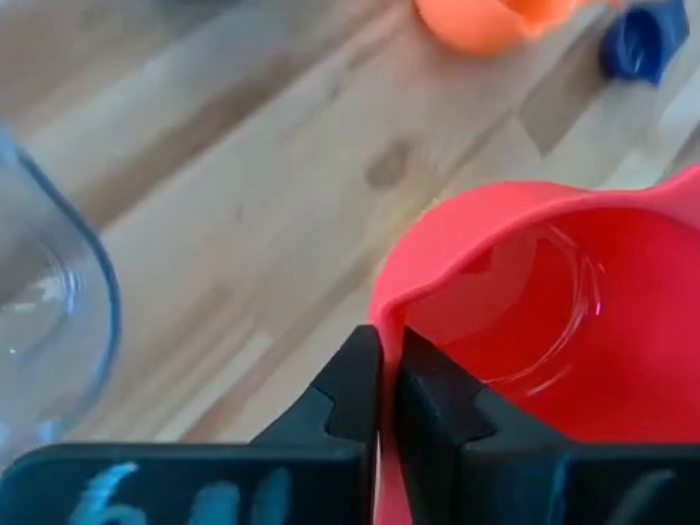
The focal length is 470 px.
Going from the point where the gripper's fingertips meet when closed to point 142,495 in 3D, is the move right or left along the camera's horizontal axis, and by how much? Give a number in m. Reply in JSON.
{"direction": "left", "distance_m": 0.024}

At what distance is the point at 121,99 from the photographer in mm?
199

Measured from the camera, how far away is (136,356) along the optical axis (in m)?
0.20

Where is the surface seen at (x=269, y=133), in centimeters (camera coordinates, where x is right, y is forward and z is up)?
(-3.9, 22.9, 6.3)

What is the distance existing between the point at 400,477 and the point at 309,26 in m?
0.22

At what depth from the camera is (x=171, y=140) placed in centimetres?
20.8

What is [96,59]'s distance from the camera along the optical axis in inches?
7.65

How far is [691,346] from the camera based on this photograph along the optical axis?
0.352ft

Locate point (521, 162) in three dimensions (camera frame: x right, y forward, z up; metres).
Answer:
(0.111, 0.308, 0.065)

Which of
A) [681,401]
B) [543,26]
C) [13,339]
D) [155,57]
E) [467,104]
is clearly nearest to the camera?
[681,401]

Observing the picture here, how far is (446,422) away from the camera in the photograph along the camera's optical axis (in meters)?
0.06

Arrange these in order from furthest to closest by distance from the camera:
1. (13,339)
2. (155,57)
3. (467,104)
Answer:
1. (467,104)
2. (155,57)
3. (13,339)

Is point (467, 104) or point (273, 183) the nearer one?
point (273, 183)

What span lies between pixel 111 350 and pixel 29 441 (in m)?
0.04

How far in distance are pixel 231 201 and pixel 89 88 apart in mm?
74

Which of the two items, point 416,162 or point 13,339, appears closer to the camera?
point 13,339

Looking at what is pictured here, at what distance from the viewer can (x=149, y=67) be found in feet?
0.67

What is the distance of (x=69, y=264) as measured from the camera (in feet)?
0.62

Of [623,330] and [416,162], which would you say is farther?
[416,162]

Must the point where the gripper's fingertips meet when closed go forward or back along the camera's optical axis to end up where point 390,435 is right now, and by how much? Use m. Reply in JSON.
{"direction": "back", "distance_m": 0.019}

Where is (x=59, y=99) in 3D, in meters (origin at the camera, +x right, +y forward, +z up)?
(-0.118, 0.188, 0.066)

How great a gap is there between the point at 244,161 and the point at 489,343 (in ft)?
0.47

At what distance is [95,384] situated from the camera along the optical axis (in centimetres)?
19.5

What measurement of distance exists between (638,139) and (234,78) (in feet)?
1.02

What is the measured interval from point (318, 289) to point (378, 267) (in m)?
0.04

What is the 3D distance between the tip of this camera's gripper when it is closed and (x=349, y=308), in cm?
14.1

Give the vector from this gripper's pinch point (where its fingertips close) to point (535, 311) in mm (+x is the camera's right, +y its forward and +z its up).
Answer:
(46, 31, 6)
